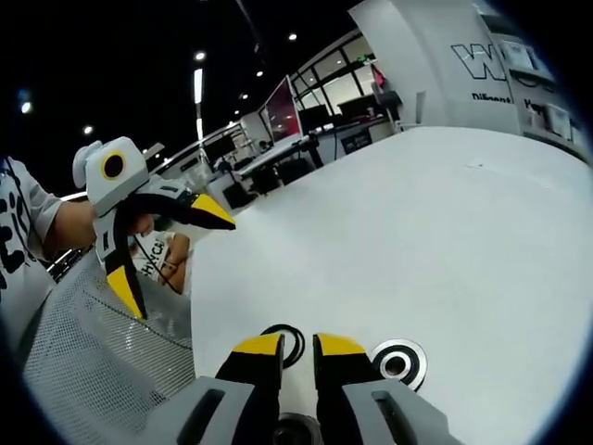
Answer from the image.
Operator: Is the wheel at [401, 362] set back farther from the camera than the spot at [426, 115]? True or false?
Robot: false
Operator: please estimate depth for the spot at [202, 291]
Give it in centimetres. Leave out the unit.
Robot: 28.4
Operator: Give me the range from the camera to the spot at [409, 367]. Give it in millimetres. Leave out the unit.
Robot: 84
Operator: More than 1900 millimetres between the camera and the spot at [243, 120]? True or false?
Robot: true
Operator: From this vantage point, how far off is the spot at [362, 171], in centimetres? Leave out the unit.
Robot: 45.6
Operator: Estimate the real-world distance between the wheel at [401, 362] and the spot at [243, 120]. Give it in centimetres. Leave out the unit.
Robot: 527.3
